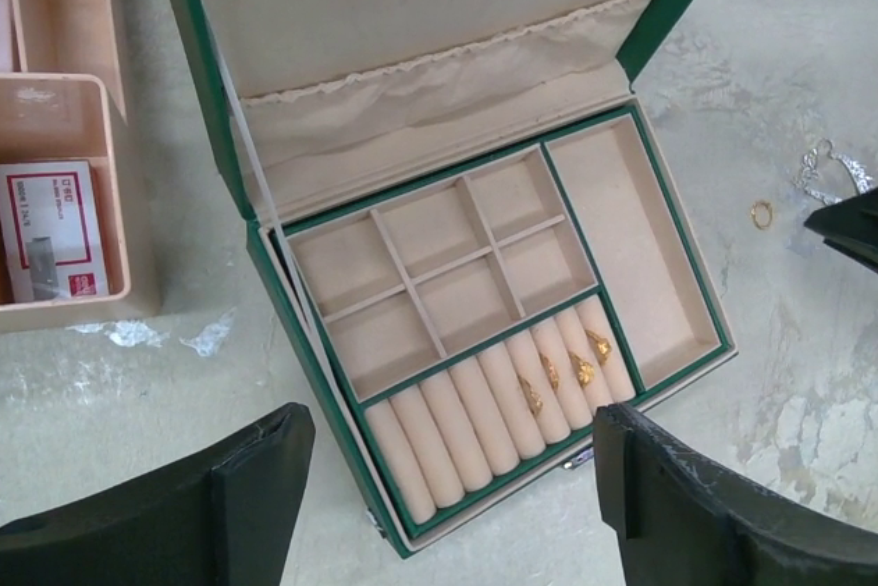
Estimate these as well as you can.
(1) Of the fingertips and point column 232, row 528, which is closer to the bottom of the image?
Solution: Point column 232, row 528
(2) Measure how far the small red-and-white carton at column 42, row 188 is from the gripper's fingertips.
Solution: Around 24.3 cm
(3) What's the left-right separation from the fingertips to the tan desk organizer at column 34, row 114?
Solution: Left by 17.5 cm
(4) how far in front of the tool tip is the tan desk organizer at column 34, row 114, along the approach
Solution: Around 13.7 cm
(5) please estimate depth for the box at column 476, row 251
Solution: Around 30.7 cm
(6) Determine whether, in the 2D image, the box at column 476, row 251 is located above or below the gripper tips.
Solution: Above
